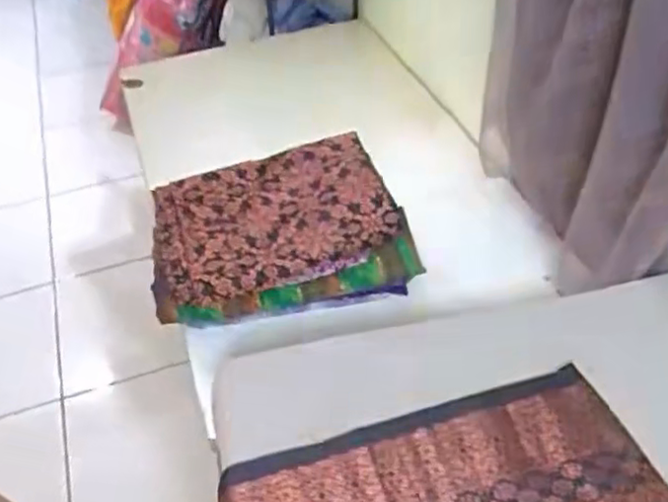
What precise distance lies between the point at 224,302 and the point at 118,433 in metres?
1.403

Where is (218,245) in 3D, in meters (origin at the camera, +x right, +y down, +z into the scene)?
(-0.128, -0.006, 0.712)

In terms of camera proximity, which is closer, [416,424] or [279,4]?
[416,424]

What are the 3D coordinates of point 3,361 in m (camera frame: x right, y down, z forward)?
(-1.000, 0.333, 1.934)

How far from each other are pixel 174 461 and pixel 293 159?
1.375 metres

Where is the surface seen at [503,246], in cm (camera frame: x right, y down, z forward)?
(27.3, -0.7, 104.1)

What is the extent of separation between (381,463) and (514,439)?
0.107m

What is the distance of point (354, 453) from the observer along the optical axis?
508 mm

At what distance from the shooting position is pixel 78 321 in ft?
6.328

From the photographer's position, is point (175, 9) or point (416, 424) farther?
point (175, 9)

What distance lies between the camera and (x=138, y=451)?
1.896 metres

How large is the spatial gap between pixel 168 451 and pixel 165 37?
56.71 inches

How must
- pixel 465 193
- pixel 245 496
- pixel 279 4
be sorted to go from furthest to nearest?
pixel 279 4
pixel 465 193
pixel 245 496

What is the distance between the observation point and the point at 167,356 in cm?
181.8

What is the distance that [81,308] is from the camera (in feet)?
6.359

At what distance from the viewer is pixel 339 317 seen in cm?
80.1

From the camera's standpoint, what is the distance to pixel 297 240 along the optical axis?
2.324 feet

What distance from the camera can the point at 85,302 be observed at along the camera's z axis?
1.942 metres

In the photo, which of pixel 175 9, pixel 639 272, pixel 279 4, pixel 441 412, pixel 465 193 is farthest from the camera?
pixel 175 9

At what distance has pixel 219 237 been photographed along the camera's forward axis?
71.3 cm

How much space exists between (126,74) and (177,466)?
3.912 feet

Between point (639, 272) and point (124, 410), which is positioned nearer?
point (639, 272)

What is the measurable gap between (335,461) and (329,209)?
301 millimetres
